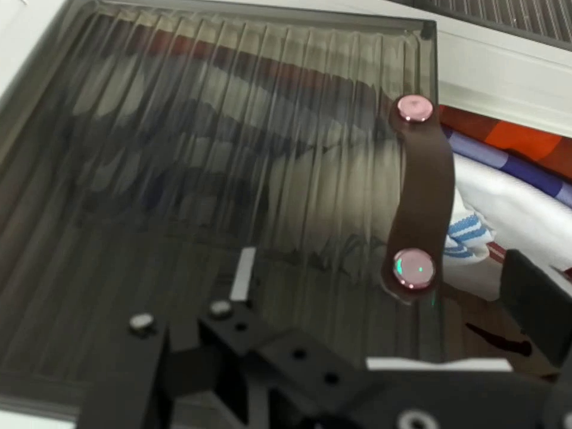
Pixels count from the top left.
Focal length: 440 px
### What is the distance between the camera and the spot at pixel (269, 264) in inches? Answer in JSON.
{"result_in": 7.8}

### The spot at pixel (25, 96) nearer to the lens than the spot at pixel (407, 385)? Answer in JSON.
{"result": false}

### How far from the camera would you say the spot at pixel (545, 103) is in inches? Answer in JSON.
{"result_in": 10.9}

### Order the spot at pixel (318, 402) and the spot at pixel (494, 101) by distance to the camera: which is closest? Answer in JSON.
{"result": "spot at pixel (318, 402)"}

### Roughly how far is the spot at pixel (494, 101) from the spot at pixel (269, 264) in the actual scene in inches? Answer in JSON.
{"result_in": 7.3}

